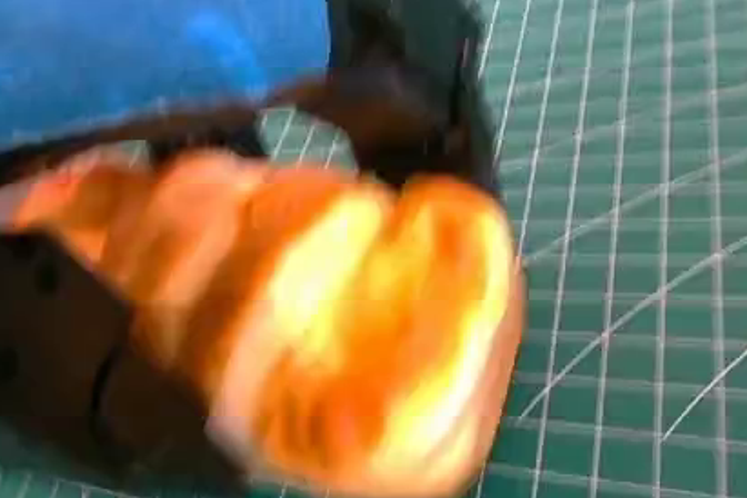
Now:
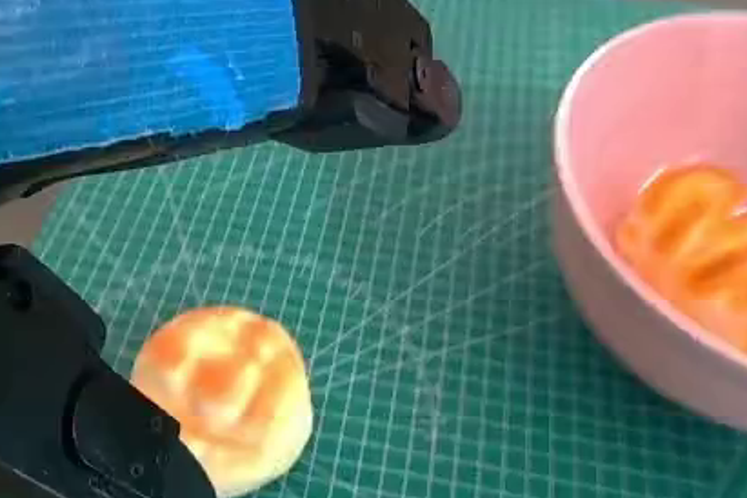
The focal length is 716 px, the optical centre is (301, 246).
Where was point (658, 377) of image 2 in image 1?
out of view
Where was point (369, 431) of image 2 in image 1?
out of view
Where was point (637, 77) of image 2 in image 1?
out of view
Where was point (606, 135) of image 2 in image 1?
out of view
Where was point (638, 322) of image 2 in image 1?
out of view
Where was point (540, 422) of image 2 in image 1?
out of view
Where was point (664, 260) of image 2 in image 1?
out of view
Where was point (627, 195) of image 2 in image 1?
out of view
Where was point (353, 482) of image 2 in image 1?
out of view
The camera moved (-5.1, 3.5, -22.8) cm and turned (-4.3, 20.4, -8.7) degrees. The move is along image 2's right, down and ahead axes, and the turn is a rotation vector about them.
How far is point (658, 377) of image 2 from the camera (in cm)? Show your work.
In image 1: out of view, so can't triangulate
Depth ≈ 25.3 cm
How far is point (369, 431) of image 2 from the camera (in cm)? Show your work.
In image 1: out of view, so can't triangulate
Depth ≈ 30.2 cm
